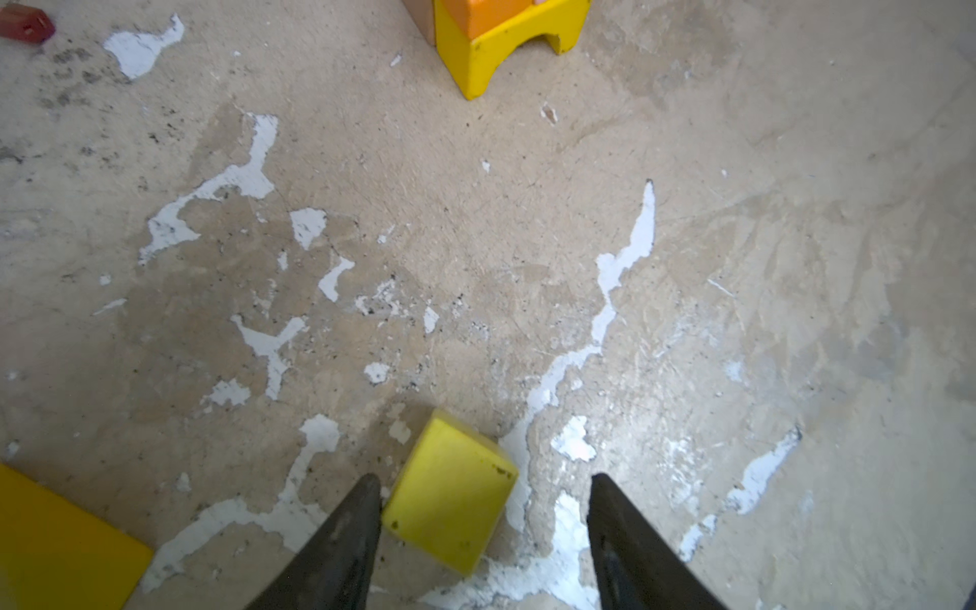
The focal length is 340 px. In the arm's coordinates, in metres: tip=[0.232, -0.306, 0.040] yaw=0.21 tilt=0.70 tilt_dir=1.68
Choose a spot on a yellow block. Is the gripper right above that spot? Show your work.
Yellow block: pixel (459, 475)
Spot straight below the gripper: (482, 499)
Error right in the image ≈ -0.007 m
Error up in the image ≈ 0.006 m
Image right, in the arm's axes = (cos(yaw), sin(yaw)) = (cos(0.21), sin(0.21)) = (0.978, 0.208)
Image up, in the arm's axes = (-sin(yaw), cos(yaw)) = (-0.208, 0.978)
Move = error right × image right + error up × image up = -0.007 × (0.978, 0.208) + 0.006 × (-0.208, 0.978) = (-0.008, 0.004) m
Target = tip + move = (0.232, -0.306) + (-0.008, 0.004) = (0.224, -0.302) m
Length of the move = √((-0.008)² + 0.004²) = 0.009 m
Lined up (within 0.02 m)? 0.009 < 0.02, so yes
